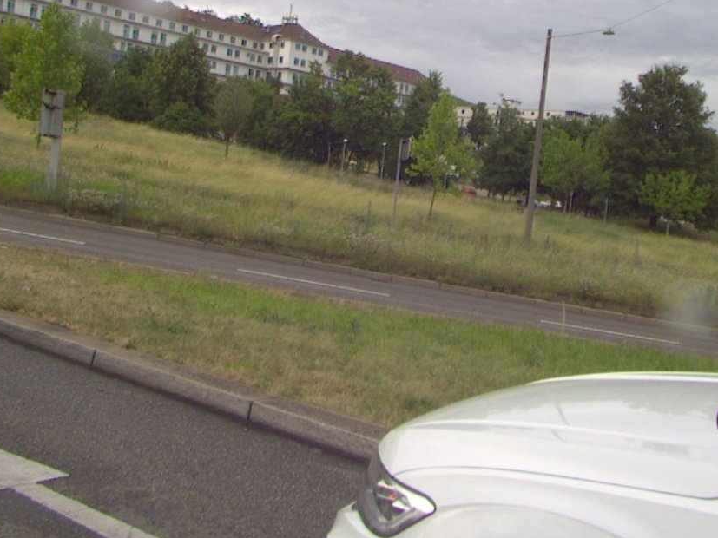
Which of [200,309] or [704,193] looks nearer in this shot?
[200,309]

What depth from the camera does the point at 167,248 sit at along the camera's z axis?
756 inches

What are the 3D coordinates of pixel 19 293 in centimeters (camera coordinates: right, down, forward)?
(-333, 22, 870)

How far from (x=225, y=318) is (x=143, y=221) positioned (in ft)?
40.6

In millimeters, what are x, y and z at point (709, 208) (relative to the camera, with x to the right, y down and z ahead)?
(30520, -5008, 72607)

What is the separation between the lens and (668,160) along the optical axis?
7177 cm

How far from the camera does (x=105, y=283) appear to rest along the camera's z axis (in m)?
11.0

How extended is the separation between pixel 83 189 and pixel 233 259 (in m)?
5.40

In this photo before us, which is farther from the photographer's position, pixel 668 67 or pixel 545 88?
pixel 668 67

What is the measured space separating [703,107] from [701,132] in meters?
2.26

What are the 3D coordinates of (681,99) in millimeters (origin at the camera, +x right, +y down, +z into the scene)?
(29876, -14993, 76516)

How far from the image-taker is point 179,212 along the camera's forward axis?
2143 centimetres

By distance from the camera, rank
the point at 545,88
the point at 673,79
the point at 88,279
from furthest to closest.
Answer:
the point at 673,79 → the point at 545,88 → the point at 88,279

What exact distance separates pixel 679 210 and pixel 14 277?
2529 inches

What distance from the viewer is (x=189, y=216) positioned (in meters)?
21.5

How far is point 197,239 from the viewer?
20831 mm

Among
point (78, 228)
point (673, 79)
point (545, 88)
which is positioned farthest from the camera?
point (673, 79)

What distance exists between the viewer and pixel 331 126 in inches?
3104

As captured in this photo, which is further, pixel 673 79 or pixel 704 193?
pixel 673 79

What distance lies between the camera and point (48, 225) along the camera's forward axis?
64.7 ft

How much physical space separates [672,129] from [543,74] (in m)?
36.2

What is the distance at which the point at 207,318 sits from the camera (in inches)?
350

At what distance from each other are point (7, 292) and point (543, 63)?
1441 inches
